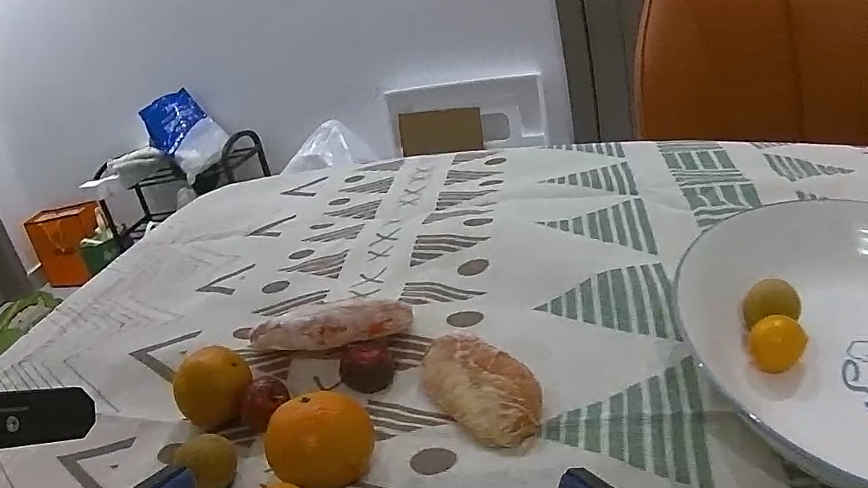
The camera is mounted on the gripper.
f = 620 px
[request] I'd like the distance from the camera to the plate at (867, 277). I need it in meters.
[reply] Somewhere near 0.235 m.
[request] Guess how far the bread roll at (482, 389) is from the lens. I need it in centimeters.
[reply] Maybe 24.9 cm.
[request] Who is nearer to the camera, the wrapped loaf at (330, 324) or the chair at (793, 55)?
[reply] The wrapped loaf, by the look of it.
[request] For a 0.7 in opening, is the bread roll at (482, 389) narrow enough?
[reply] nope
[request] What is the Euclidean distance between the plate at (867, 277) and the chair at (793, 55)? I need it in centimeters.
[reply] ~53.5 cm
